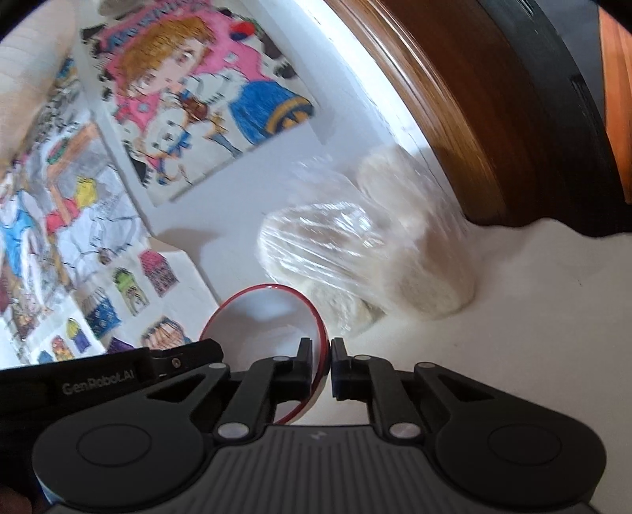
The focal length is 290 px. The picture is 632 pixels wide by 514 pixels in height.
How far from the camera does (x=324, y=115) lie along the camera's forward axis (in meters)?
0.37

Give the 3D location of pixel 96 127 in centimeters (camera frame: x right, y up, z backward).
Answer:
(-32.6, 21.5, -29.4)

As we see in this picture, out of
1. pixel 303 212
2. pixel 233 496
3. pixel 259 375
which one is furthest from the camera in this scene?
pixel 303 212

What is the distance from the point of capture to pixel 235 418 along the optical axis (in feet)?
0.20

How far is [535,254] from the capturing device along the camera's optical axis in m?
0.20

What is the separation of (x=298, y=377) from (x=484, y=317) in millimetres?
168

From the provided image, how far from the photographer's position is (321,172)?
27.3 cm

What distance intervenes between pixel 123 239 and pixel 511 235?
0.47 m

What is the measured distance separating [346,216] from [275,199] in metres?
0.16

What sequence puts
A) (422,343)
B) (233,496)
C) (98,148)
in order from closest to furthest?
(233,496), (422,343), (98,148)

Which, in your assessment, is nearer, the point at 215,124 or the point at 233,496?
the point at 233,496

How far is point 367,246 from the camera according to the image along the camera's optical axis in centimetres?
23.1

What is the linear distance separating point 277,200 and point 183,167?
0.14 m

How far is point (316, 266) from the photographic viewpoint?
0.28 metres

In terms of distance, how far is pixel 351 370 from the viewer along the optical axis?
0.10m

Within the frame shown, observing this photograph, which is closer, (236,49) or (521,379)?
(521,379)

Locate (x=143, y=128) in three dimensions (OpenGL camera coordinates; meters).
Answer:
(-0.243, 0.203, -0.316)

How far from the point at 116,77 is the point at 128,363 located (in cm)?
45.0

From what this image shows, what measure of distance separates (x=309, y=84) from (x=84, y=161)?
1.146 feet

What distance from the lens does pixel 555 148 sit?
307 millimetres

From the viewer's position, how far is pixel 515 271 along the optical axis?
21.0cm

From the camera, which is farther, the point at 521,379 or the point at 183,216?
the point at 183,216

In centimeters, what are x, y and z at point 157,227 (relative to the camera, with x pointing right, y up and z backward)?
(-21.4, 6.2, -34.1)
